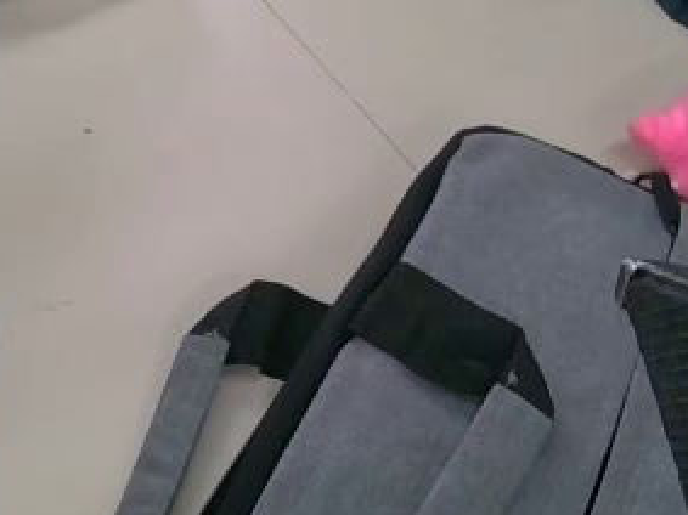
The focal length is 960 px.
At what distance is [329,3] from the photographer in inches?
19.00

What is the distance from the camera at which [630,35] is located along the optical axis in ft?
1.713

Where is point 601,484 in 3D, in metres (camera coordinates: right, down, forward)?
(0.071, 0.064, 0.284)

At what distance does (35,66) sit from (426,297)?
21.2cm

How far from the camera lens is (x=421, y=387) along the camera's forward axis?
292mm

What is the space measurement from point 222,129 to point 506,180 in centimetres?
12.5

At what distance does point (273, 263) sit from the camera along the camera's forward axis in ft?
1.230

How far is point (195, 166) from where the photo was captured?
39.7 centimetres

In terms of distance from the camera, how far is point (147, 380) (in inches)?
13.04

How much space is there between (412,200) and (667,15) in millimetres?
259

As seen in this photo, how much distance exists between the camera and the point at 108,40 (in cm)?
43.2

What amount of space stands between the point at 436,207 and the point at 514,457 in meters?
0.106

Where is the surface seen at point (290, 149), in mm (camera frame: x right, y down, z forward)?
(-24, -47, 415)

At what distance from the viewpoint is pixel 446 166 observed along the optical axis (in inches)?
14.60

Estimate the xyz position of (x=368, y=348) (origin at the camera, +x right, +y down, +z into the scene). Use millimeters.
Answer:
(6, 28, 299)

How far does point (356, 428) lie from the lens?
0.278 metres
